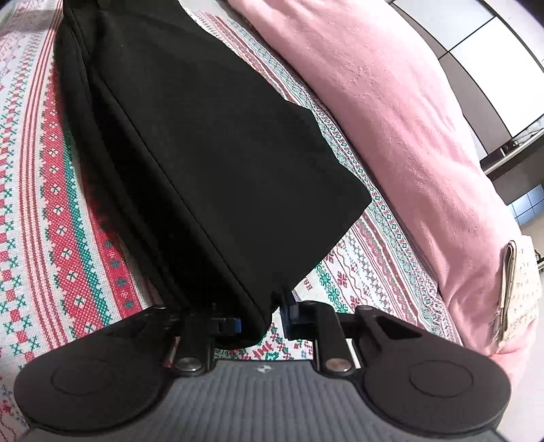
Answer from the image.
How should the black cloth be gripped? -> Pinch a fold gently and lift slowly.
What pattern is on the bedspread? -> It has small floral prints arranged in red, white and green decorative stripes.
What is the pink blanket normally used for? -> Keeping someone warm in bed.
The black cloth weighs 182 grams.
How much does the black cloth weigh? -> 182 grams
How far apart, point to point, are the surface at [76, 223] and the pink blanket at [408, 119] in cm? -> 48.2
